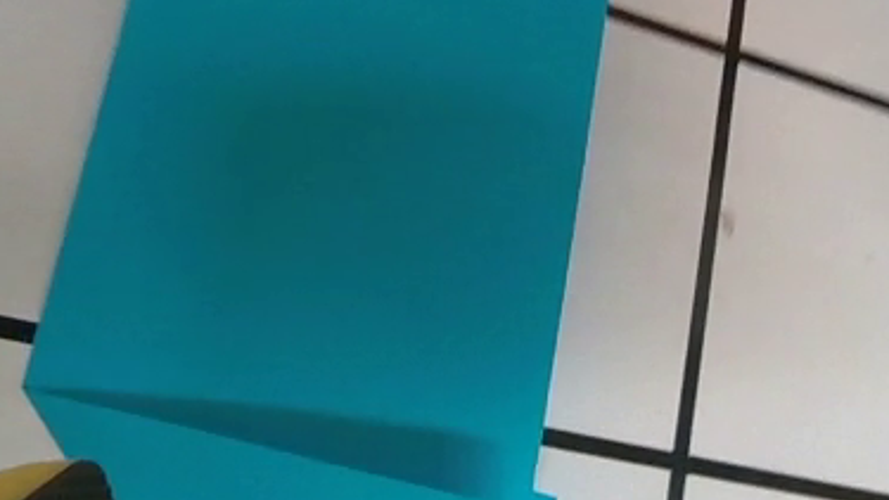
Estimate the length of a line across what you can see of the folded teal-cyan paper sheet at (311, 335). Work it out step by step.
True size ≈ 9.4 cm
Edge pixels: (51, 288), (547, 379)
Size in the image = √((547 - 51)² + (379 - 288)²) = 504 px
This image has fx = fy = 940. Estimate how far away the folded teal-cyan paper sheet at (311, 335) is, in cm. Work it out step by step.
Distance from the camera = focal length × true size / size in the image = 940 × 9.4 / 504 = 17.5 cm
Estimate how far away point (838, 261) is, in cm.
23.1
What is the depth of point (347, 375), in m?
0.175
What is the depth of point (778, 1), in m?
0.245
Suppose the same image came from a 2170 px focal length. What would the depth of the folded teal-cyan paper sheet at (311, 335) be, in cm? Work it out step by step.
Distance from the camera = focal length × true size / size in the image = 2170 × 9.4 / 504 = 40.5 cm
